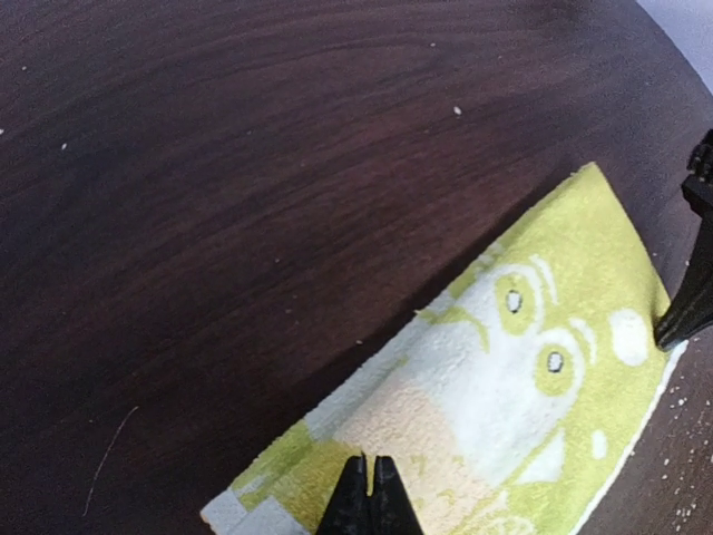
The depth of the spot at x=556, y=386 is 5.6 in.
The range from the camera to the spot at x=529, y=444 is 5.2 in.
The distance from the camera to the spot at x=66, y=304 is 4.6 in.
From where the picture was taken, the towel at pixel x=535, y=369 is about 5.6 in away.
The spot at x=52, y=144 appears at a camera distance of 5.1 in.
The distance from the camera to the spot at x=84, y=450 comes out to 4.1 in.
